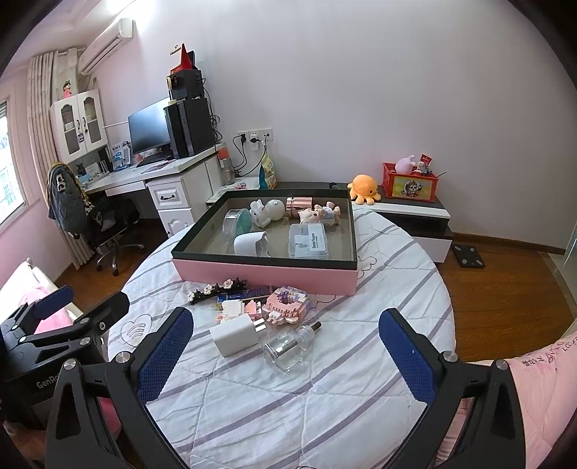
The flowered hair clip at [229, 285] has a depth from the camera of 29.9 centimetres.
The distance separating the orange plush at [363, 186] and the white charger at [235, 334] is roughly 110.4 centimetres.
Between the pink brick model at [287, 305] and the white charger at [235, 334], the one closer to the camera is the white charger.
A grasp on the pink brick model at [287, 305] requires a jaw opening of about 5.9 centimetres.
